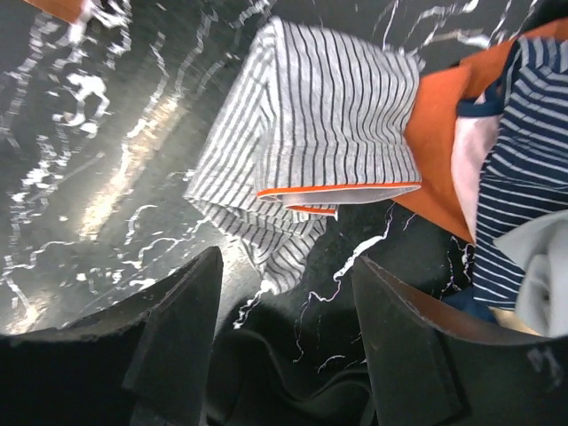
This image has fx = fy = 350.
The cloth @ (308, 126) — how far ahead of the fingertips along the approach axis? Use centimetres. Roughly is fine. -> 7 centimetres
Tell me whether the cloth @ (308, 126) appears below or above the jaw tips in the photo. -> above
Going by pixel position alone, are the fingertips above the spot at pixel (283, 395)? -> yes
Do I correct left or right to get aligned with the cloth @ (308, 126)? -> right
